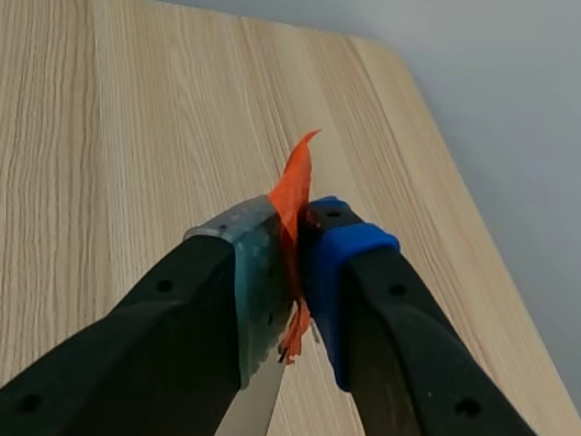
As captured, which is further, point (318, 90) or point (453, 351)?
point (318, 90)

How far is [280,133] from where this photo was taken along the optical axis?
63.4 cm

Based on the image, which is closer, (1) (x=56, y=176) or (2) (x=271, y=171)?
(1) (x=56, y=176)

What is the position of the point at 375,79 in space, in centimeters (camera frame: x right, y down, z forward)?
(11.1, -18.0, 76.1)

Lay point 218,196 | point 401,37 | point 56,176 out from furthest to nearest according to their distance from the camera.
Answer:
1. point 401,37
2. point 218,196
3. point 56,176

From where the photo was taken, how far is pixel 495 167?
87.9 cm

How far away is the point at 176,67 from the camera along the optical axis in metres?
0.641

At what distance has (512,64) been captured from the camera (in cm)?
77.1

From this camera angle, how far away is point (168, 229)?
0.514m

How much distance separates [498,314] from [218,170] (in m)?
0.312

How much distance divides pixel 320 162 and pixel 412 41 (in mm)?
291

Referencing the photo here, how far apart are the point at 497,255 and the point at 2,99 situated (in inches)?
19.98

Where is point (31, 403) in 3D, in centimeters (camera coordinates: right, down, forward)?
(-2.8, 2.0, 6.7)

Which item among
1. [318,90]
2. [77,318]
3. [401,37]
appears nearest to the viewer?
[77,318]

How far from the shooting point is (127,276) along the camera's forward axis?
475 mm

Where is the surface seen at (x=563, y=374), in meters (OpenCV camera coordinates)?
(0.537, 0.310, 1.120)

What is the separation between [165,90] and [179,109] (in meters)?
0.028

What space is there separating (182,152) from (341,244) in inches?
19.07

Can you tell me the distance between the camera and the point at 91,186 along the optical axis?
0.514m

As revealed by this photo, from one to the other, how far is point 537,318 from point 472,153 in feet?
1.216

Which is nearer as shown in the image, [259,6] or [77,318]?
[77,318]

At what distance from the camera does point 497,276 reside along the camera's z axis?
61.8 cm

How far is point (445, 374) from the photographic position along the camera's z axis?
0.229ft
